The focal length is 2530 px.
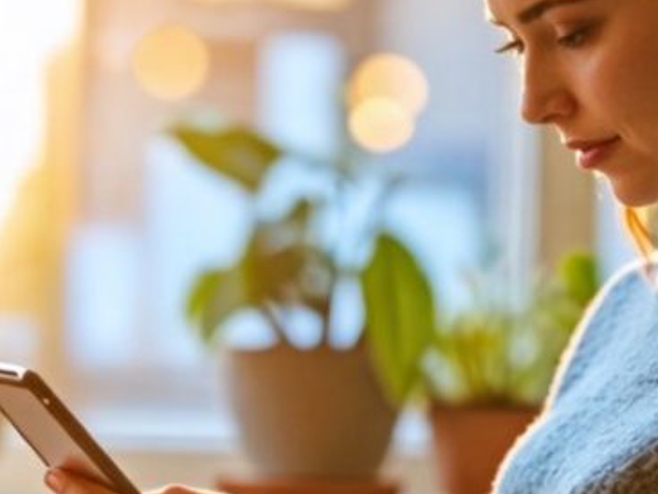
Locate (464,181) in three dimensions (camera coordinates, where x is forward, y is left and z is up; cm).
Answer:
(341, -18, 9)

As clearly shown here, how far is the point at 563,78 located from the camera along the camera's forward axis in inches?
73.9

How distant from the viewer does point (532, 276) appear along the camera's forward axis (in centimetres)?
338

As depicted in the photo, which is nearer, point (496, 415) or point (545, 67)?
point (545, 67)

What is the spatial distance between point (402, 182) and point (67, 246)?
0.45m

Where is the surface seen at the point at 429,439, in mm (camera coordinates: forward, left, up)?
(3126, -125, -238)

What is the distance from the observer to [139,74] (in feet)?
10.9

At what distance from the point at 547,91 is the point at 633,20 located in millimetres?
92

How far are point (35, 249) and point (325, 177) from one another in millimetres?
405

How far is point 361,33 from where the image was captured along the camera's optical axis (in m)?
3.41

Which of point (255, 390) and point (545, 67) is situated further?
point (255, 390)

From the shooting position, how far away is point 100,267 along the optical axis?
3275 mm

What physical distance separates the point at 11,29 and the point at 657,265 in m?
1.35

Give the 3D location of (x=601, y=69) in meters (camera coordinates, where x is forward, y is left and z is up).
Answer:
(1.84, -0.20, 0.13)

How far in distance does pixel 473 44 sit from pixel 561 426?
148 cm

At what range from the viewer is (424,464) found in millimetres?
3326

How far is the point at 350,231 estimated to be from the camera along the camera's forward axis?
3097 mm

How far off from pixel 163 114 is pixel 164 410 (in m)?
0.39

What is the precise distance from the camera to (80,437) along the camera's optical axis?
169 cm

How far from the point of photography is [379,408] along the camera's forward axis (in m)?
2.99
